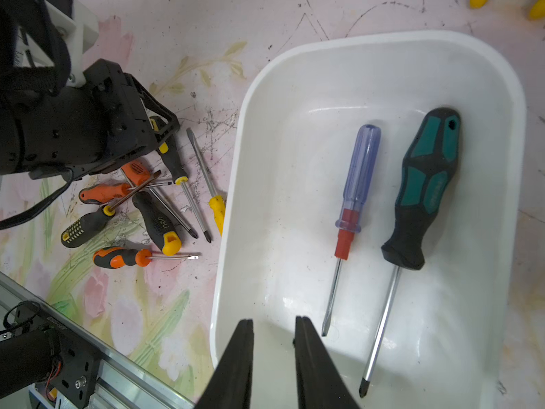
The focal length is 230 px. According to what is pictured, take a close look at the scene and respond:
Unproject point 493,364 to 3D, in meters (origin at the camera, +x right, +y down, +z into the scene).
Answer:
(0.108, 0.073, 0.115)

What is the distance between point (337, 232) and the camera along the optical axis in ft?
0.676

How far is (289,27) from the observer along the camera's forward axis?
0.236m

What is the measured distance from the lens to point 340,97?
200mm

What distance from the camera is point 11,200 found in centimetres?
42.1

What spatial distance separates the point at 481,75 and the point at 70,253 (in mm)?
500

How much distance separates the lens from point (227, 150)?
0.256 m

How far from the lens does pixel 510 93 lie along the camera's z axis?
11.7 cm

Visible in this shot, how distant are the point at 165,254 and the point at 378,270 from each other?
21.6cm

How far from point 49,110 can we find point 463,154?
0.920 ft

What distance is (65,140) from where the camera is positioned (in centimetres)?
16.0

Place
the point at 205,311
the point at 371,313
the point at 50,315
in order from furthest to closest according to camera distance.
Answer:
the point at 50,315 → the point at 205,311 → the point at 371,313

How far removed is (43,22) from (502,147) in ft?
0.802

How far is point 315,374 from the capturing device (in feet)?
0.217

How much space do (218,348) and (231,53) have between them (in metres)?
0.276

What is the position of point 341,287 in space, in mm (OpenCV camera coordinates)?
(60, 67, 203)

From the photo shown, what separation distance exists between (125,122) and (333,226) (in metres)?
0.192

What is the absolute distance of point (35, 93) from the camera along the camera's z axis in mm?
144

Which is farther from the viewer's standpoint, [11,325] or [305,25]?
[11,325]

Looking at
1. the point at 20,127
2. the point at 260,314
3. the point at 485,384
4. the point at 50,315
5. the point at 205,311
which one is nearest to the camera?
the point at 485,384

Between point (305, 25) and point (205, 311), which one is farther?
point (205, 311)

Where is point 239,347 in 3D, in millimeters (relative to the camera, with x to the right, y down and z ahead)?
(-11, 44, 77)

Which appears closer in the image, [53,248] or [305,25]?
[305,25]
